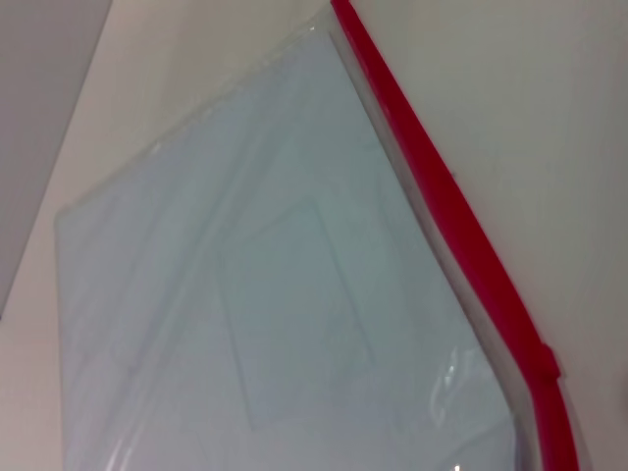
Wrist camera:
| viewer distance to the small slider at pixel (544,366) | 7.9 in |
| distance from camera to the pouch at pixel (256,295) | 11.5 in |
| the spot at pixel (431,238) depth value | 9.7 in |
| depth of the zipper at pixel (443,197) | 9.7 in |
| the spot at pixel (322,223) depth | 11.1 in |
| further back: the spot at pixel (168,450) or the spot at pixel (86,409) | the spot at pixel (86,409) |
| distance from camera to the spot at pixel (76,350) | 14.2 in |
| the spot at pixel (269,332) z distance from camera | 11.0 in |
